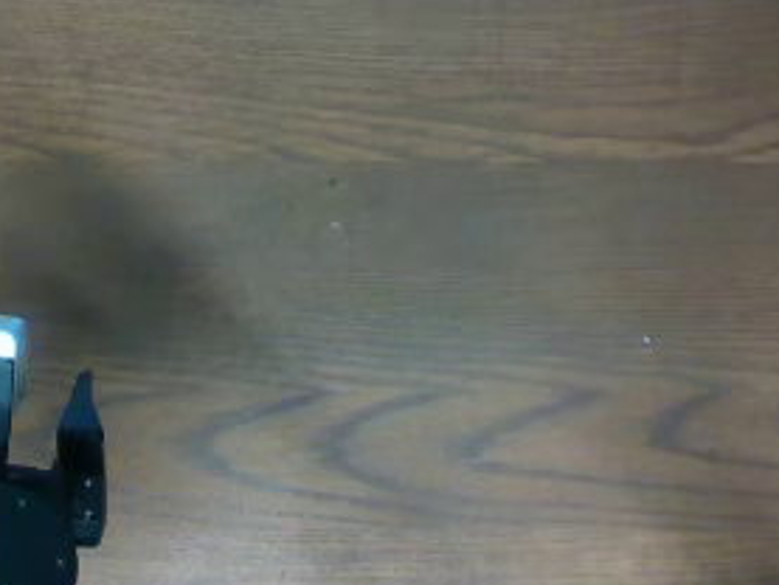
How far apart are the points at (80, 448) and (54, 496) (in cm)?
2.8
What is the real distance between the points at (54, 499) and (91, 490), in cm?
2.8
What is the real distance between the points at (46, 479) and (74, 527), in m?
0.057
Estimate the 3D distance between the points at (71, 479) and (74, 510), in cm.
2.1
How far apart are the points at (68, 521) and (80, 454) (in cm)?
4.1
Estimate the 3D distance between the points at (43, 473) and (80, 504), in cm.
4.2
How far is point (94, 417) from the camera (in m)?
0.602
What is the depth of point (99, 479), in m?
0.593
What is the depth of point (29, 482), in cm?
56.3
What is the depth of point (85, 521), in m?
0.606
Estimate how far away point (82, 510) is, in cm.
60.2
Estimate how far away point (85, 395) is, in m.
0.626
